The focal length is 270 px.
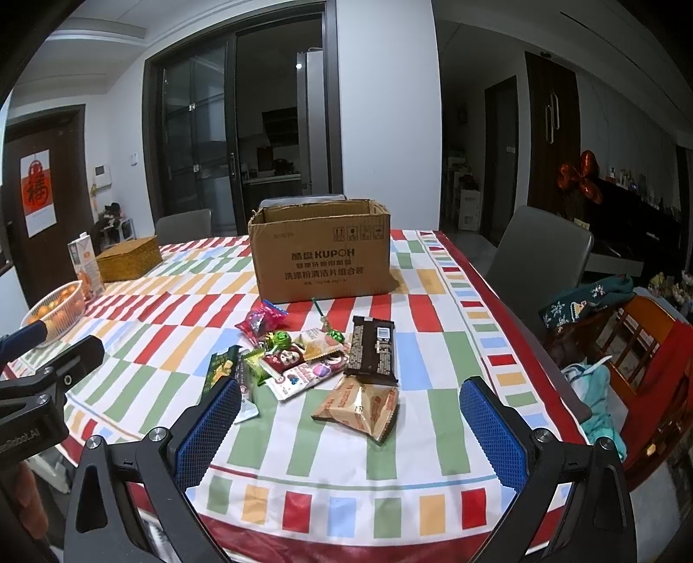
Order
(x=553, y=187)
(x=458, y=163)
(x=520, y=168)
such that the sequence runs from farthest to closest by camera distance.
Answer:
(x=458, y=163) → (x=520, y=168) → (x=553, y=187)

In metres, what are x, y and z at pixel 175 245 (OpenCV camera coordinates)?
(-0.706, -0.214, 0.896)

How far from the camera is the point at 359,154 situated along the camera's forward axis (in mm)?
1402

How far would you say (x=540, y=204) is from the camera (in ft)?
6.570

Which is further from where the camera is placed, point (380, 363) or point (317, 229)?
point (317, 229)

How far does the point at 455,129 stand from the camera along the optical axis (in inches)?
128.88

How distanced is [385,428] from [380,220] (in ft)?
1.008

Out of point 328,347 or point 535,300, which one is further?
point 535,300

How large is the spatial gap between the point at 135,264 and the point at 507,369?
941mm

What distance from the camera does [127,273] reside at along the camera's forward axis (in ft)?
2.036

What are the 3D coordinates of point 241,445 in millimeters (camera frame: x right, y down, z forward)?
(-111, 149, 226)

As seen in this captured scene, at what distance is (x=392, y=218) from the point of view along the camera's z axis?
5.185 ft

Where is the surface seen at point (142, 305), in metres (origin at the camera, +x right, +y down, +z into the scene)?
(-0.483, 0.016, 0.485)

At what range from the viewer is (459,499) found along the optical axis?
0.166 m

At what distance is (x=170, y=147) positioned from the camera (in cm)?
147.9

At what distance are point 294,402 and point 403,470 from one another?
5.56 inches

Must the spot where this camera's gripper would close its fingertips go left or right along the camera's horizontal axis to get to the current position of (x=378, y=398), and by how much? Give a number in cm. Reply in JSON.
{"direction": "right", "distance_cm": 2.6}

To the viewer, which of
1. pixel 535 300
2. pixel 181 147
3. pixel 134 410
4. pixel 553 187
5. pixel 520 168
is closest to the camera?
pixel 134 410

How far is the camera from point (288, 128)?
10.154ft

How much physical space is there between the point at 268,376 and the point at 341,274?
8.55 inches

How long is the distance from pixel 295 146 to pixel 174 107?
7.077ft

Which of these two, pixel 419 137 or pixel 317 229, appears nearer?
pixel 317 229

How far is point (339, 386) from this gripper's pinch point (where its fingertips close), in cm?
15.7

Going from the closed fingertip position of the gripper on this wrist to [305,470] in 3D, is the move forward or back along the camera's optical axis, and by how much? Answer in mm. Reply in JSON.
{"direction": "forward", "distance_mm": 75}

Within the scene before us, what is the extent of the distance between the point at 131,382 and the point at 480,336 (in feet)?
1.737

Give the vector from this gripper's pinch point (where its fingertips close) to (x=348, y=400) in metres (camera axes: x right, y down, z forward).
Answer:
(-0.003, 0.061, 0.113)

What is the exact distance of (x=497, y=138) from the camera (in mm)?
2655
